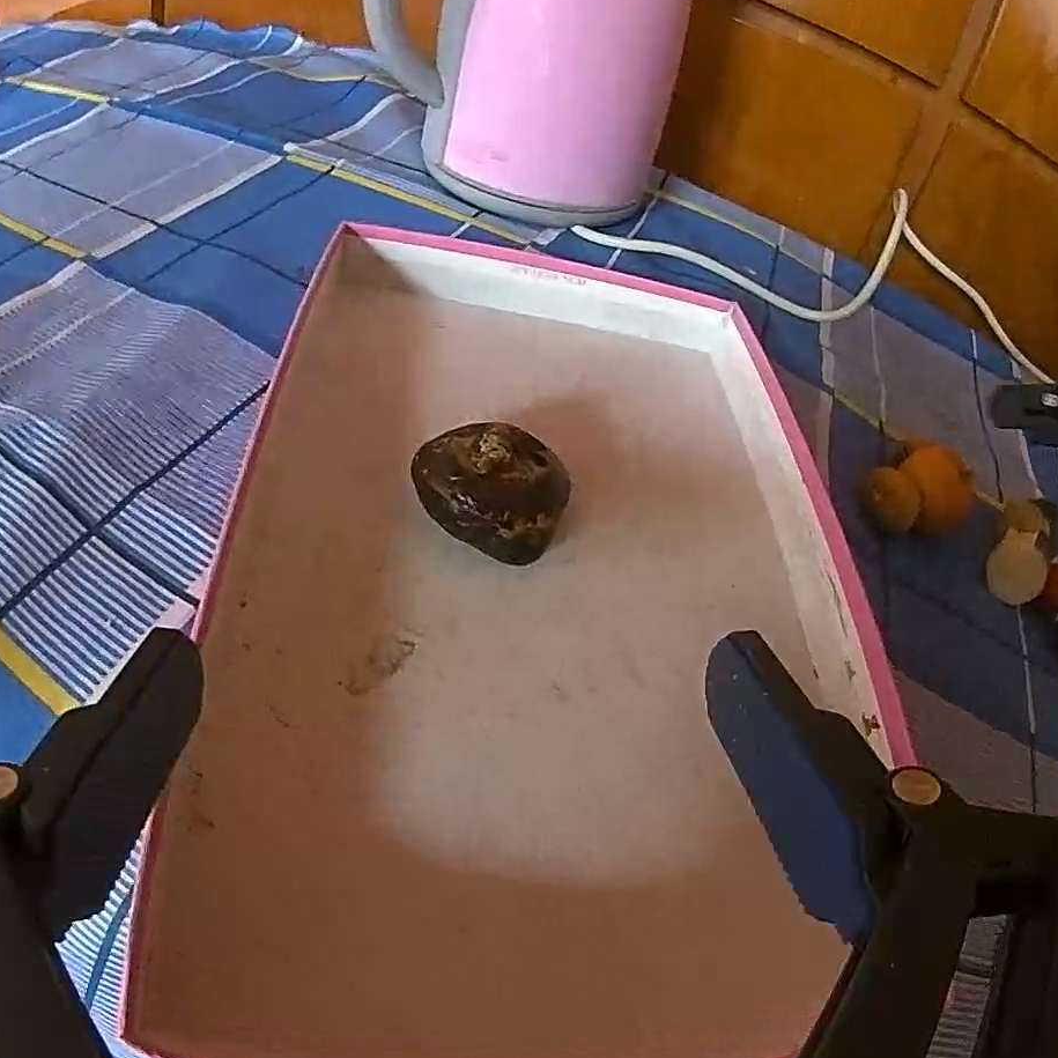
To pick up the dark brown fruit near x=487, y=485, how wide is it across?

4.8 cm

Which sits further from the lens, the dark brown fruit near x=487, y=485 or the pink-rimmed box tray?

The dark brown fruit

If I drew a straight line from the pink-rimmed box tray near x=460, y=860 to the dark brown fruit near x=487, y=485, how long would it be?

10.5 cm

